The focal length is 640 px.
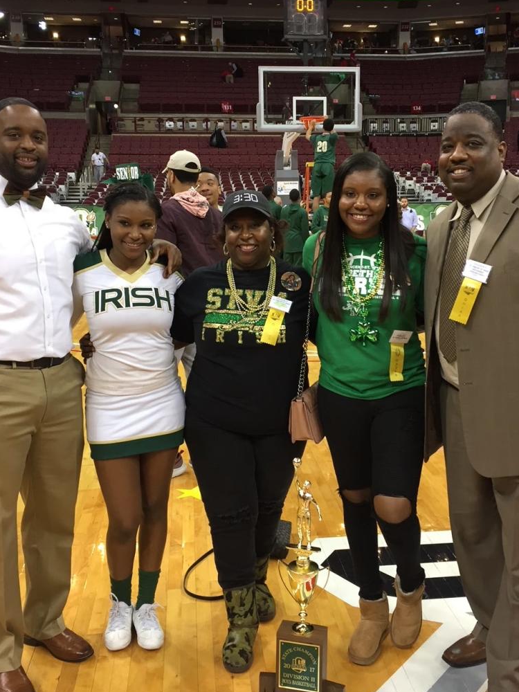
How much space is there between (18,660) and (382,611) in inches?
46.5

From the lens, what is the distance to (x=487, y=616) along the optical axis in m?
2.01

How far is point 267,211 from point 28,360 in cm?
83

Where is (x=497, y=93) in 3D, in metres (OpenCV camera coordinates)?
(8.42, -8.93, 22.20)

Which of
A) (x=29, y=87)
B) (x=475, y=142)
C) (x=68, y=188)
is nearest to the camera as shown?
(x=475, y=142)

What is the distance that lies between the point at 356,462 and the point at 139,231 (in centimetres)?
98

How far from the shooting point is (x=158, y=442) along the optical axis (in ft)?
6.79

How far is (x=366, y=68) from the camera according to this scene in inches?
938

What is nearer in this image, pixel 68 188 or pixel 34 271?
pixel 34 271

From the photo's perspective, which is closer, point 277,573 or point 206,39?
point 277,573

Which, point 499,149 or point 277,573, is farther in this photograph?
point 277,573

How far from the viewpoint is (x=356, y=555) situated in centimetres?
212

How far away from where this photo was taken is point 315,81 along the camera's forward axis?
13489mm

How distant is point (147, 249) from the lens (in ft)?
6.89

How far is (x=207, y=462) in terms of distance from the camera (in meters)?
2.03

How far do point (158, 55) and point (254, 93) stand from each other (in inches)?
163

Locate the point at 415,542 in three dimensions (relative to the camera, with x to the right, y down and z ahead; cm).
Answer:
(51, 64, 207)

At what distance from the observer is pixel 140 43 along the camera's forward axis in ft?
79.4

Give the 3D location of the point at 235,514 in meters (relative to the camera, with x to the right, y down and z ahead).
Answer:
(-0.08, 0.54, 2.05)

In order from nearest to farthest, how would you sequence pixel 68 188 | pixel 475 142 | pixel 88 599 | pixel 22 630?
pixel 475 142 < pixel 22 630 < pixel 88 599 < pixel 68 188

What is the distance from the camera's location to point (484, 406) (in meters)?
1.71

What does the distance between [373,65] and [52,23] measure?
12.4 meters

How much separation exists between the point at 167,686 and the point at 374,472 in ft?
3.13
